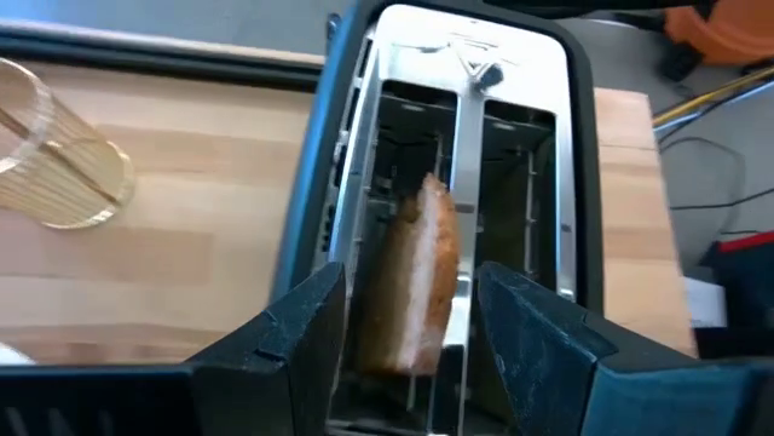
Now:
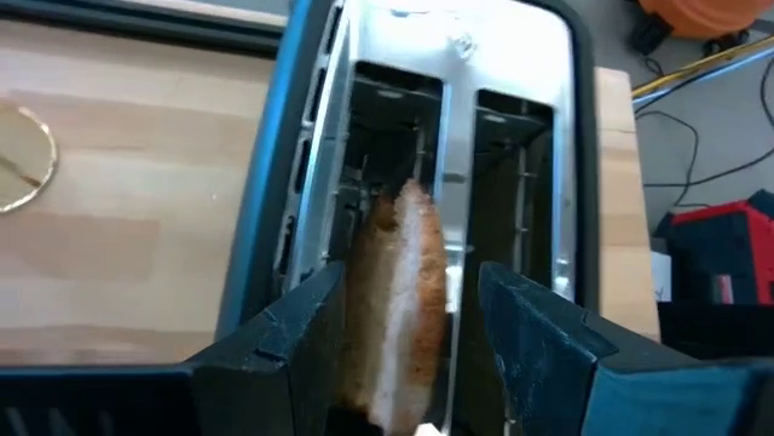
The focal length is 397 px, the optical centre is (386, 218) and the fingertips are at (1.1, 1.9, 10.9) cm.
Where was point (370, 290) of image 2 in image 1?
[396, 270]
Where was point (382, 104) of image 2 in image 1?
[407, 117]
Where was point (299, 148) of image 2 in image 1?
[336, 154]
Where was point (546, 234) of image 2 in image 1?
[550, 242]
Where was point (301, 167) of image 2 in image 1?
[338, 170]
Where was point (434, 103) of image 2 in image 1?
[450, 114]
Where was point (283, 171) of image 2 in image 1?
[323, 175]
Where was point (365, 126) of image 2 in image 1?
[393, 140]
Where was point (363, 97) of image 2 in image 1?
[390, 111]
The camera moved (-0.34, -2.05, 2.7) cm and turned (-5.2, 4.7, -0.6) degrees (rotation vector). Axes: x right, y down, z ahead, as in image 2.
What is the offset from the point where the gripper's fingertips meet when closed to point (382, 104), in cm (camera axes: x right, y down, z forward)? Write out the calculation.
In image 1: (407, 117)
Lens distortion: small
With the camera's turn undone = (407, 117) rotated by (5.2, -4.7, 0.6) degrees = (376, 78)
Disparity in y = 78 - 104 = -26 px
Pixels from centre = 78 - 218 = -140 px
Depth = (focal length · move down - pixels from centre · move ahead) / disparity = (397 · (-2.05) - (-140) · 2.7) / (-26) = (-813.85 - (-378)) / (-26) = -435.85 / (-26) = 16.8 cm
Right of the camera = (x - centre x) · depth / focal length = (382 - 386) · 16.8 / 397 = -0.2 cm
Down from the camera = (y - centre y) · depth / focal length = (104 - 218) · 16.8 / 397 = -4.8 cm
From the fingertips = (right, down, depth) - fingertips = (-0.2, -4.8, 16.8) - (1.1, 1.9, 10.9) = (-1.3, -6.7, 5.9) cm
Between the fingers? no
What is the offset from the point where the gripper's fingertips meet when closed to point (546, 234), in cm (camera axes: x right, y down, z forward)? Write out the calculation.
In image 1: (550, 242)
Lens distortion: small
With the camera's turn undone = (550, 242) rotated by (5.2, -4.7, 0.6) degrees = (513, 207)
Disparity in x = 513 - 546 = -33 px
Pixels from centre = 513 - 386 = 127 px
Depth = (focal length · move right - pixels from centre · move ahead) / disparity = (397 · (-0.34) - 127 · 2.7) / (-33) = (-134.98 - 342.9) / (-33) = -477.88 / (-33) = 14.5 cm
Right of the camera = (x - centre x) · depth / focal length = (546 - 386) · 14.5 / 397 = 5.8 cm
Down from the camera = (y - centre y) · depth / focal length = (234 - 218) · 14.5 / 397 = 0.6 cm
From the fingertips = (right, down, depth) - fingertips = (5.8, 0.6, 14.5) - (1.1, 1.9, 10.9) = (4.7, -1.3, 3.6) cm
Between the fingers? no
